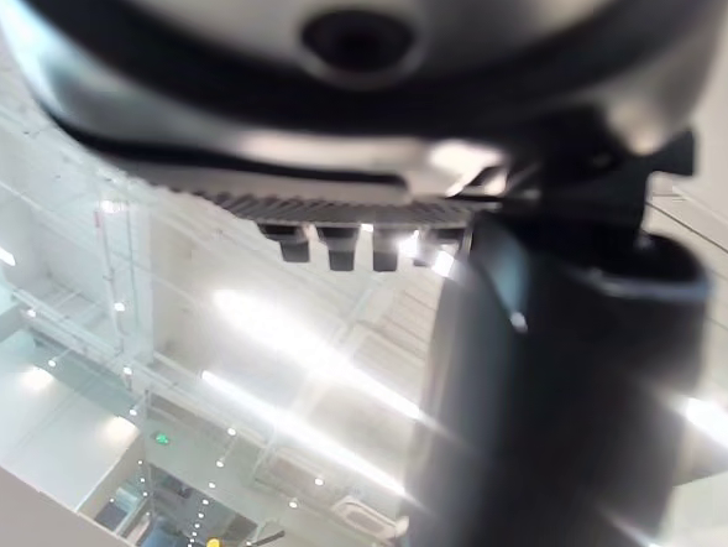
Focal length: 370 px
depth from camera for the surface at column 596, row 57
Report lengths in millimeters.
About 44 mm

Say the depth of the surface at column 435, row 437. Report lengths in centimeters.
About 6.7 cm

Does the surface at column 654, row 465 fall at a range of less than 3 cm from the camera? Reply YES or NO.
NO

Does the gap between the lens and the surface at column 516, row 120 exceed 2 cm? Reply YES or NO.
YES

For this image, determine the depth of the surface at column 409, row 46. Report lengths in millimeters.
About 46 mm

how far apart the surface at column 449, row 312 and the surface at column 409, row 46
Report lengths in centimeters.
About 4.4 cm

